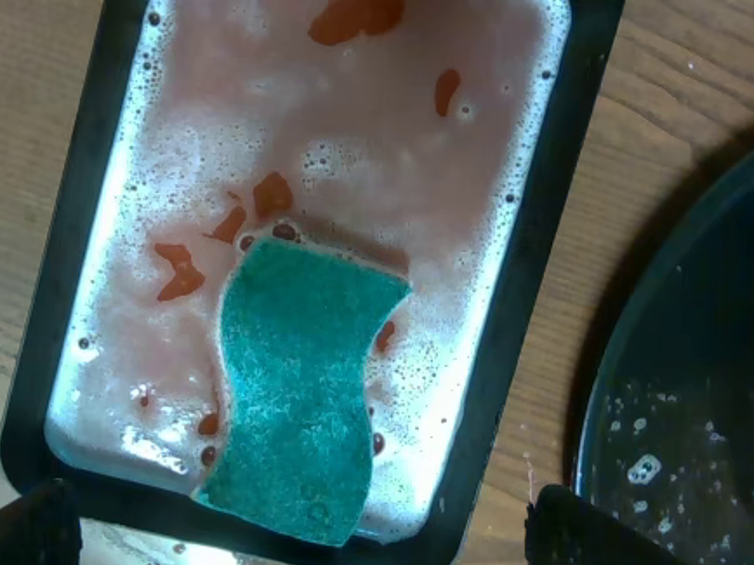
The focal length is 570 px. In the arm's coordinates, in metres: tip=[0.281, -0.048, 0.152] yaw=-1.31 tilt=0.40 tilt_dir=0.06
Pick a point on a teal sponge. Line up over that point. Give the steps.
Teal sponge: pixel (301, 392)
Where the gripper would land: (275, 375)
Gap right in the image ≈ 0.011 m
Gap up in the image ≈ -0.006 m
Image right, in the arm's axes = (cos(yaw), sin(yaw)) = (cos(-1.31), sin(-1.31)) = (0.258, -0.966)
Image up, in the arm's axes = (-sin(yaw), cos(yaw)) = (0.966, 0.258)
Move = gap right * image right + gap up * image up = 0.011 * (0.258, -0.966) + (-0.006) * (0.966, 0.258) = (-0.003, -0.012) m
New position = tip + move = (0.281, -0.048) + (-0.003, -0.012) = (0.278, -0.060) m
Length of the move = sqrt((-0.003)^2 + (-0.012)^2) = 0.012 m
Lined up to begin with (within 0.02 m)? 0.012 < 0.02, so yes
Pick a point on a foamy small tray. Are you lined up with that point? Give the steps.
Foamy small tray: pixel (515, 331)
Where the gripper would land: (275, 375)
Gap right in the image ≈ 0.103 m
Gap up in the image ≈ 0.018 m
Image right, in the arm's axes = (cos(yaw), sin(yaw)) = (cos(-1.31), sin(-1.31)) = (0.258, -0.966)
Image up, in the arm's axes = (-sin(yaw), cos(yaw)) = (0.966, 0.258)
Move = gap right * image right + gap up * image up = 0.103 * (0.258, -0.966) + 0.018 * (0.966, 0.258) = (0.044, -0.095) m
New position = tip + move = (0.281, -0.048) + (0.044, -0.095) = (0.325, -0.143) m
Length of the move = sqrt(0.044^2 + (-0.095)^2) = 0.105 m
Lined up (within 0.02 m)? 0.105 >= 0.02, so no
